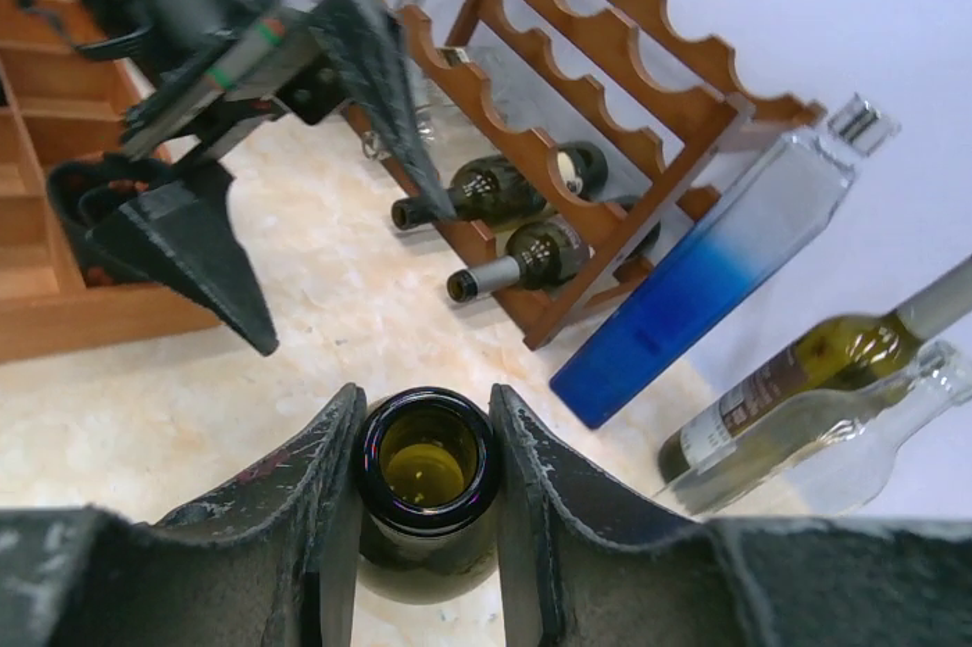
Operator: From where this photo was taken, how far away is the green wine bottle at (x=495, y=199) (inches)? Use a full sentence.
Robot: The camera sees the green wine bottle at (x=495, y=199) at a depth of 24.2 in.
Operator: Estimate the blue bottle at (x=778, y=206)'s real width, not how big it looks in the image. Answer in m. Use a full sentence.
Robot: The estimated width of the blue bottle at (x=778, y=206) is 0.059 m.
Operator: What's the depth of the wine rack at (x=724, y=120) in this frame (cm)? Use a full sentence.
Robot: The depth of the wine rack at (x=724, y=120) is 40.6 cm.
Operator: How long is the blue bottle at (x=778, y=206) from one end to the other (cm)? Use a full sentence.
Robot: At full length, the blue bottle at (x=778, y=206) measures close to 30.9 cm.
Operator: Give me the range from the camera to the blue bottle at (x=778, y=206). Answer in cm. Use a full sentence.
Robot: From the viewpoint of this photo, the blue bottle at (x=778, y=206) is 38.4 cm away.
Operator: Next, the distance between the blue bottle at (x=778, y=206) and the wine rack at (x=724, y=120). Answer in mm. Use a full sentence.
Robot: Going straight from the blue bottle at (x=778, y=206) to the wine rack at (x=724, y=120) covers 71 mm.
